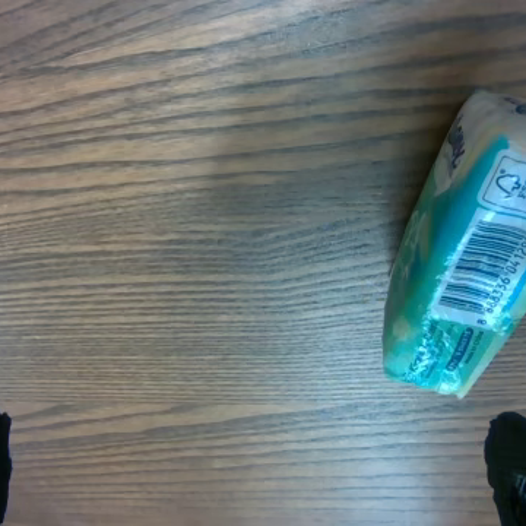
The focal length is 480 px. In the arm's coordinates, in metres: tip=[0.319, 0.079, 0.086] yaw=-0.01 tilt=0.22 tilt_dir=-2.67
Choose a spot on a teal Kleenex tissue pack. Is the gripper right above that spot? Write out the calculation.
Teal Kleenex tissue pack: pixel (513, 189)
Where the gripper would land: (311, 229)
Gap right in the picture ~ 0.046 m
Gap up in the picture ~ 0.040 m
Picture right, in the arm's axes = (cos(yaw), sin(yaw)) = (cos(-0.01), sin(-0.01)) = (1.000, -0.010)
Picture up, in the arm's axes = (-sin(yaw), cos(yaw)) = (0.010, 1.000)
Move = gap right * picture right + gap up * picture up = 0.046 * (1.000, -0.010) + 0.040 * (0.010, 1.000) = (0.046, 0.040) m
Goal = tip + move = (0.319, 0.079) + (0.046, 0.040) = (0.365, 0.119) m
Distance to move = sqrt(0.046**2 + 0.040**2) = 0.061 m
Lined up (within 0.02 m)? 0.061 >= 0.02, so no
